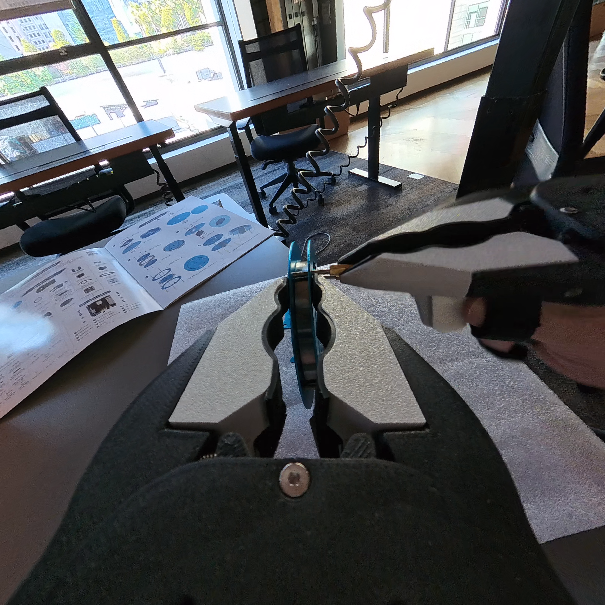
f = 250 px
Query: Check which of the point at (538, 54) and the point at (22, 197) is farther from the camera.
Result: the point at (22, 197)
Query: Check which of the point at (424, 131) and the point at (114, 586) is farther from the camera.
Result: the point at (424, 131)
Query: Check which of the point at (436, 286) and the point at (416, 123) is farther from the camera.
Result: the point at (416, 123)
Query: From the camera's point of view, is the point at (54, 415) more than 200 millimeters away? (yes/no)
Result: yes
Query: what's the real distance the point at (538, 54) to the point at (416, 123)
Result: approximately 3273 millimeters
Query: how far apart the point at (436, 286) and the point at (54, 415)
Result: approximately 359 millimeters
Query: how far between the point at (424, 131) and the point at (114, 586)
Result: approximately 3521 millimeters
